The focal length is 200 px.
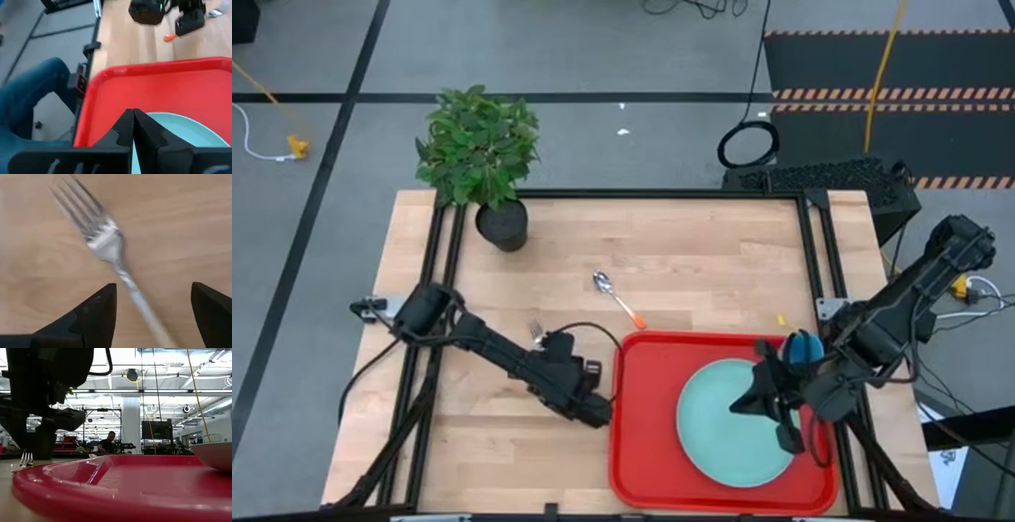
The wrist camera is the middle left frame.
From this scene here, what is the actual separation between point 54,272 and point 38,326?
4.6 centimetres

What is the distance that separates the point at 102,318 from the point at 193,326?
0.08 m

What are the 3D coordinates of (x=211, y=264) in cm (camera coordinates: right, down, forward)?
(6.5, 0.2, 13.3)

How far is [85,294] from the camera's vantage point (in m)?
0.16

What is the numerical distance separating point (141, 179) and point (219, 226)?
0.07 meters

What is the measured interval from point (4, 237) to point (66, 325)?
0.16 m

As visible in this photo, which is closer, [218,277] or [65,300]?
[218,277]

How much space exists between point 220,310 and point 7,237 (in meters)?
0.19

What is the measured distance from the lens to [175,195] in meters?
0.15

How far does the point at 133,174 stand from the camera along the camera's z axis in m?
0.16

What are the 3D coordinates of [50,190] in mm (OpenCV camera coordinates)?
(-58, -62, 184)

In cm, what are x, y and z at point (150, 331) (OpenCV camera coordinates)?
(2.5, 4.9, 14.2)

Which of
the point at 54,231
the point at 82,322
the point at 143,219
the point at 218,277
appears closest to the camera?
the point at 82,322

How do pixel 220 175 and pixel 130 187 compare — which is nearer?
pixel 220 175

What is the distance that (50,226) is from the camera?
180 mm

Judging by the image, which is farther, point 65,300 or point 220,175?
point 65,300

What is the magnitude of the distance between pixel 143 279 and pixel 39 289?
8.9 cm

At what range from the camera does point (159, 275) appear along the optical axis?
5.67 inches

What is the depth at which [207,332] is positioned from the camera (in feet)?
0.27

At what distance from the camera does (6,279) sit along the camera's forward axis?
0.619 feet

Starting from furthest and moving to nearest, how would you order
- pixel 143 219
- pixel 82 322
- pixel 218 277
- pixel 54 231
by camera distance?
1. pixel 54 231
2. pixel 143 219
3. pixel 218 277
4. pixel 82 322

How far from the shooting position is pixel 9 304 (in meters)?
0.18

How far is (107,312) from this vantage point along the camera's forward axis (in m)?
0.08
